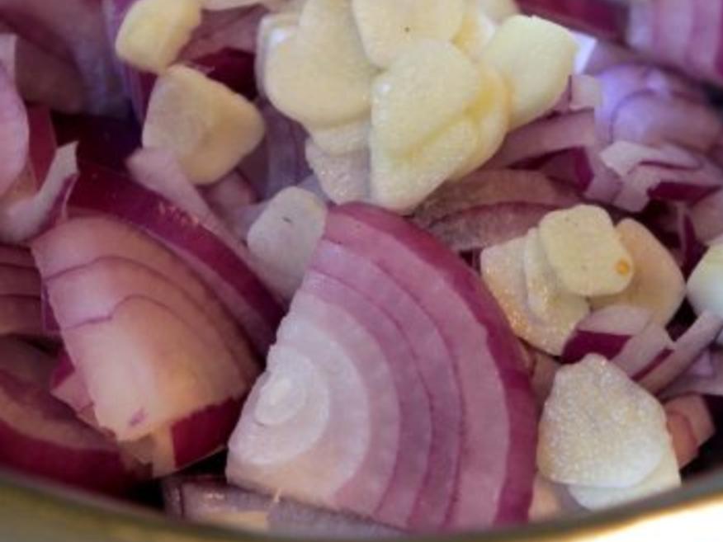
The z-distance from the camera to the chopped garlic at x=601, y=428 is 24.3 cm.
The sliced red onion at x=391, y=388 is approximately 3.6 cm in width.
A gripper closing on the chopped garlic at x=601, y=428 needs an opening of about 1.6 cm.
